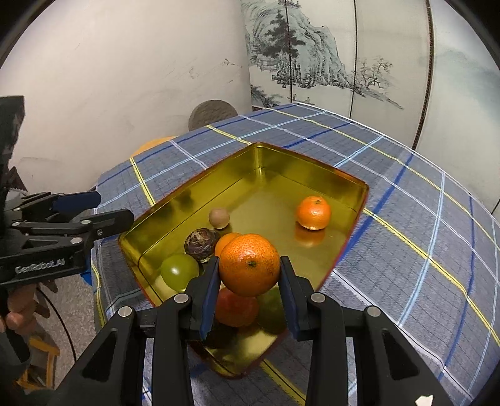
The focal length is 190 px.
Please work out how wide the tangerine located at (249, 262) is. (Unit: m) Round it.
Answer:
0.03 m.
